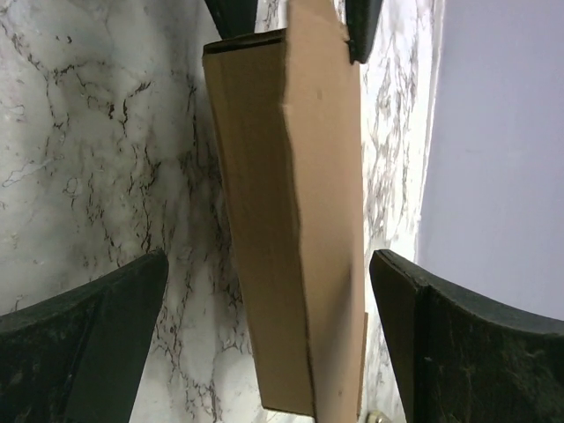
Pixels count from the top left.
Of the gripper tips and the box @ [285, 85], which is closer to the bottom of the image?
the gripper tips
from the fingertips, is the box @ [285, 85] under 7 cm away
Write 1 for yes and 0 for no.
0
